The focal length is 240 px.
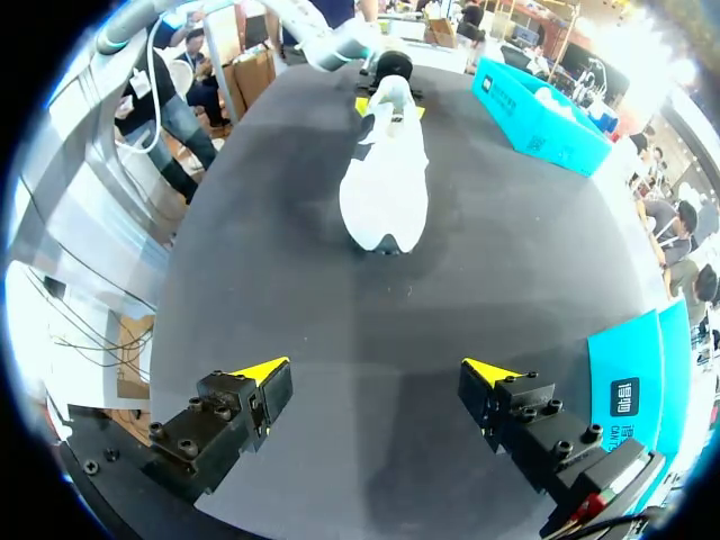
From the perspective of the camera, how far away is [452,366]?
236mm

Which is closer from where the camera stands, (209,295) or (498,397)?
(498,397)

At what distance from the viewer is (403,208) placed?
0.24 metres

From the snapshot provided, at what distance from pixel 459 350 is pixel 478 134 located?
17.90 inches

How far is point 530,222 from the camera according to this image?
1.068ft

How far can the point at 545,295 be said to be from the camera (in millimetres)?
275

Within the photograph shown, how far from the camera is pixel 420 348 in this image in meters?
0.24

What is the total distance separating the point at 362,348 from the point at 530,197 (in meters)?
0.39

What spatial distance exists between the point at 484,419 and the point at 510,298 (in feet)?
0.78

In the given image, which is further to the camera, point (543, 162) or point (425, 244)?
point (543, 162)

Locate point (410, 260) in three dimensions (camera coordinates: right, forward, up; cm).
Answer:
(4.1, 28.3, 2.0)

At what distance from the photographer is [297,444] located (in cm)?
19.3

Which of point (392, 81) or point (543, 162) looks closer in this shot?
point (392, 81)

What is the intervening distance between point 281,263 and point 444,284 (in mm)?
198

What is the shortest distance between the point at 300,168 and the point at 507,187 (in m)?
0.36

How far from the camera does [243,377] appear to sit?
0.250 feet

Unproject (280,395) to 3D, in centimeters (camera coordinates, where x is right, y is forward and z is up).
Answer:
(-4.3, 9.1, -5.4)

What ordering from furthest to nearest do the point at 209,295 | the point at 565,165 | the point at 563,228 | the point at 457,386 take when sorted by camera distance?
the point at 565,165
the point at 563,228
the point at 209,295
the point at 457,386

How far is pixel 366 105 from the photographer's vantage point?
0.34 metres

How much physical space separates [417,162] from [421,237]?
0.10 metres

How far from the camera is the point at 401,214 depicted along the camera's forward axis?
23.7cm

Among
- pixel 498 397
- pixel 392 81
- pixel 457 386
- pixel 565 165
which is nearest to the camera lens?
pixel 498 397

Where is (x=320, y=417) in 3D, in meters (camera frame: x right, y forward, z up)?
(-0.058, 0.207, -0.145)
